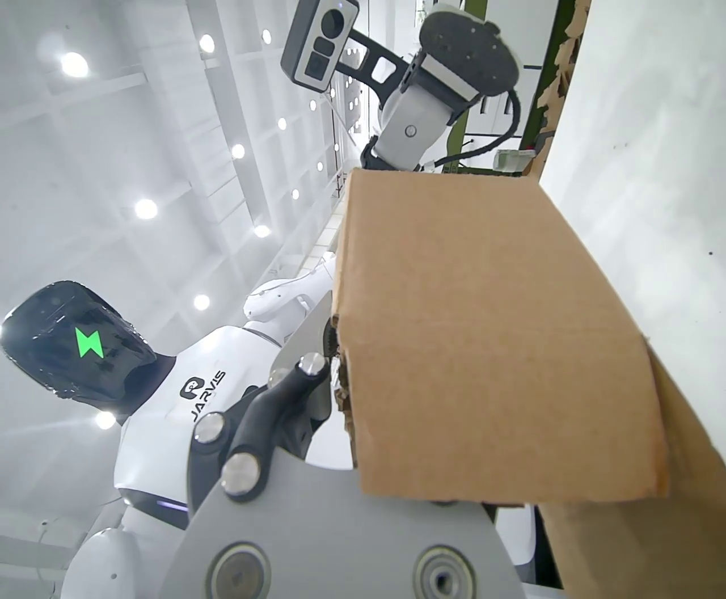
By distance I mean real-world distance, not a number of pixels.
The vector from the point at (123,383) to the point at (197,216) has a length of 192 inches.
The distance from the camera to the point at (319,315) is 4 inches.
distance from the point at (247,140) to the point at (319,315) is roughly 225 inches
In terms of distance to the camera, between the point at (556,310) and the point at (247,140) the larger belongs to the point at (247,140).
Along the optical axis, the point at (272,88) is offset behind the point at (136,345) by 181 inches.
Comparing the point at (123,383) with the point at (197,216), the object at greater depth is the point at (197,216).
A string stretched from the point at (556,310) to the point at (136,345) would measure 24 inches.
